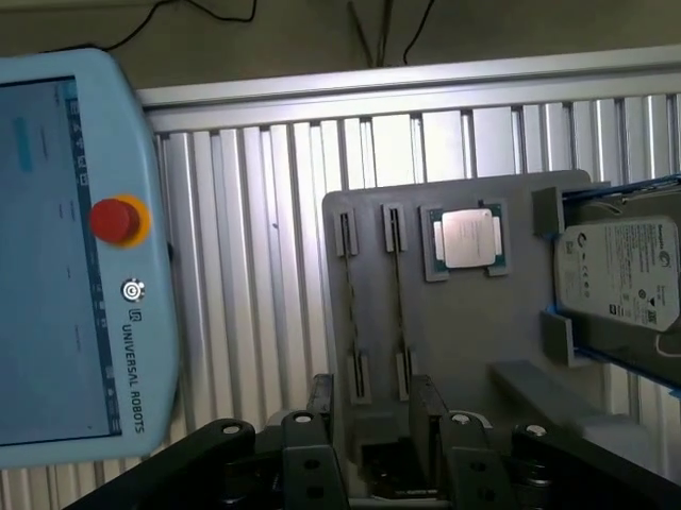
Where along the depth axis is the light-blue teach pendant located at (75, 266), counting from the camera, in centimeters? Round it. Somewhere near 30 cm.
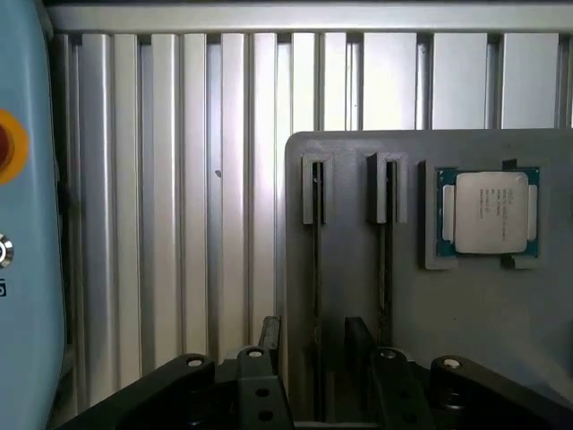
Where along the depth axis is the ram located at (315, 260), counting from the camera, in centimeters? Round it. Somewhere near 20 cm.
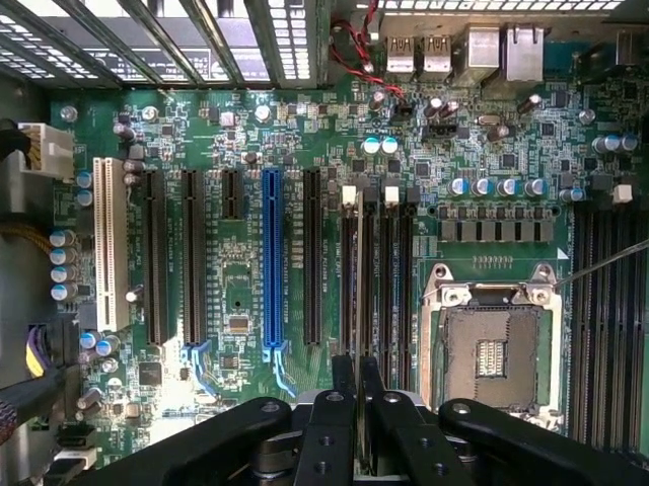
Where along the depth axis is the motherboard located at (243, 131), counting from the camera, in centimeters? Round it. Somewhere near 21 cm.
